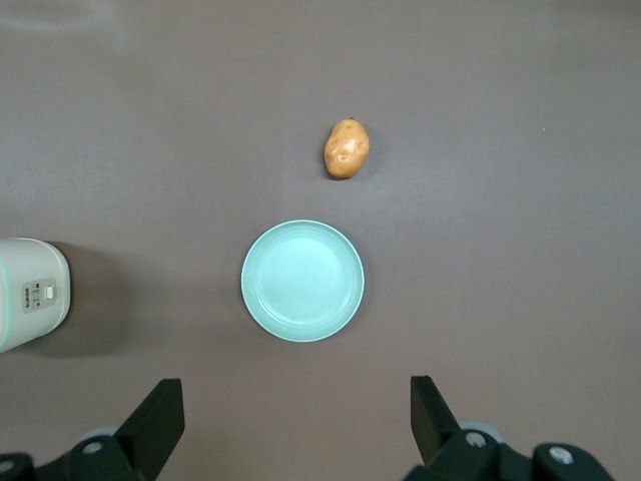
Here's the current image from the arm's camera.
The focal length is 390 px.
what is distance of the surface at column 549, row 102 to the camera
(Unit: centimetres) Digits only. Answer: 64.2
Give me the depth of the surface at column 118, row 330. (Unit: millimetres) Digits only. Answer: 649
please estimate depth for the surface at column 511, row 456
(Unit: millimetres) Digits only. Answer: 96
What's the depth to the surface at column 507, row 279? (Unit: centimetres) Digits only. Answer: 65.2
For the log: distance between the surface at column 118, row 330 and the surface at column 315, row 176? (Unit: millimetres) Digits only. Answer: 422
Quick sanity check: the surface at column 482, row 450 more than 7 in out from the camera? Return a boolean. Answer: False
